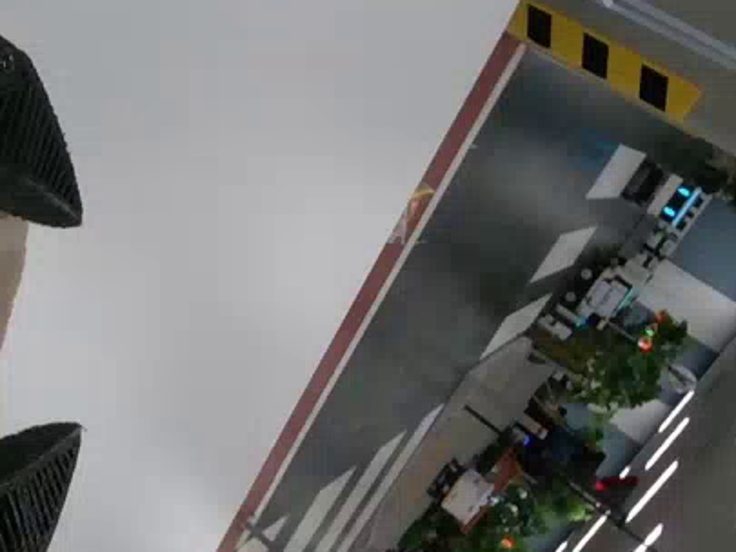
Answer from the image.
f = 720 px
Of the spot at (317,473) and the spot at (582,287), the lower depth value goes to the spot at (317,473).
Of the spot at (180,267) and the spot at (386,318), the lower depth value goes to the spot at (180,267).
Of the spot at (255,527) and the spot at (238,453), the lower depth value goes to the spot at (238,453).
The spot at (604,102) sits 492 cm from the camera.
